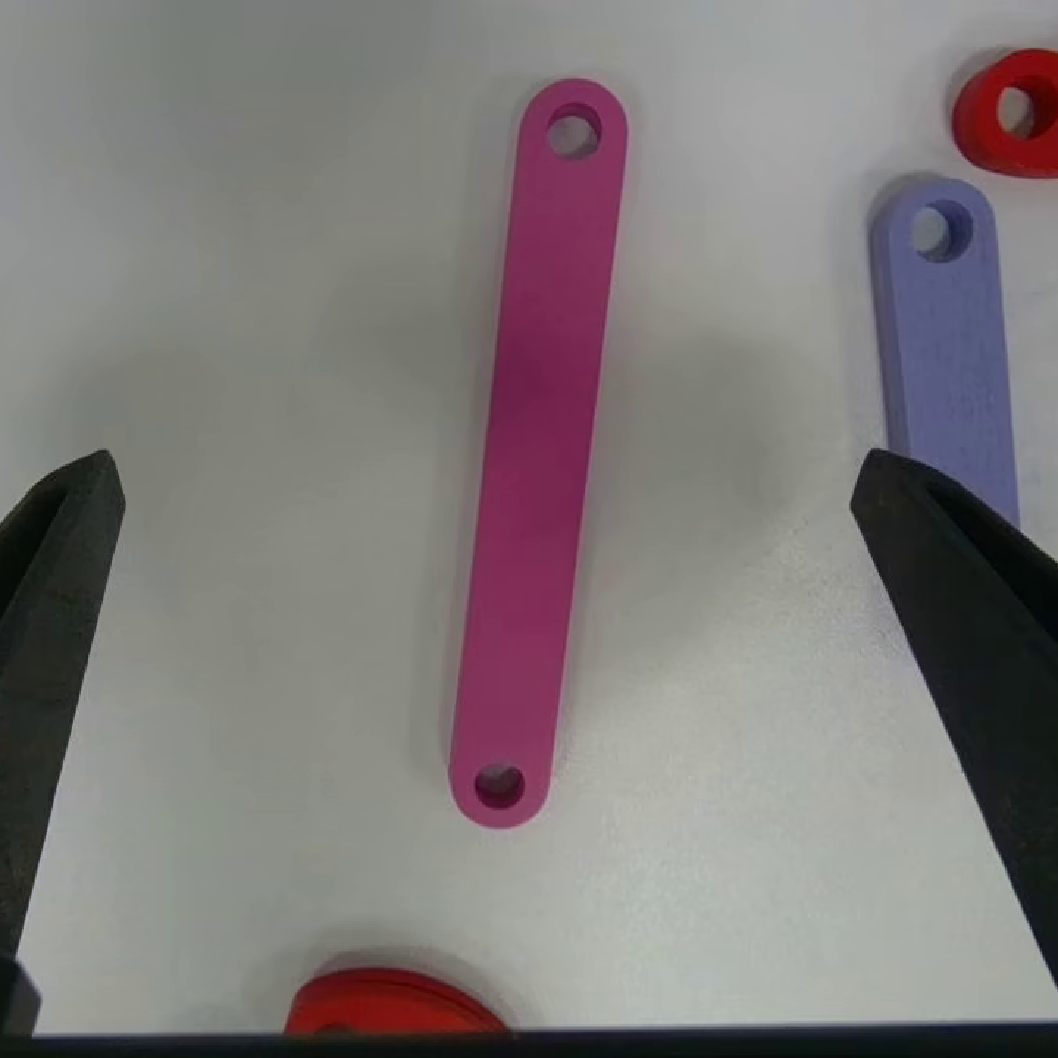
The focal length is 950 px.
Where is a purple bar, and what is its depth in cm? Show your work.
Position in the image: (944, 347)
Endpoints: (880, 357), (1005, 347)
Apparent size = √((1005 − 880)² + (357 − 347)²) = 125 px
Actual size ≈ 2.0 cm
Distance = focal length × actual size ÷ apparent size = 950 × 2.0 ÷ 125 = 15.2 cm
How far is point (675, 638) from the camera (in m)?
0.173
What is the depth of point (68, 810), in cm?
18.2
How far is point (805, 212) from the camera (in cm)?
16.3
